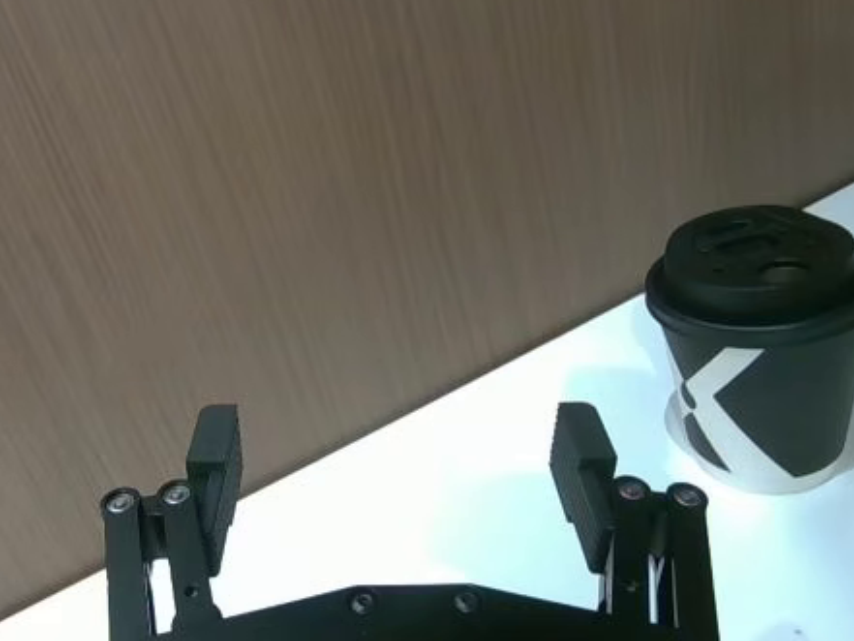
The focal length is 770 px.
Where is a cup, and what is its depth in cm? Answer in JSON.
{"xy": [765, 293], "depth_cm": 28.7}
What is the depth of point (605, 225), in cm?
48.6
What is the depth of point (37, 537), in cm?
38.7
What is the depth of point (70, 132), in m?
0.337
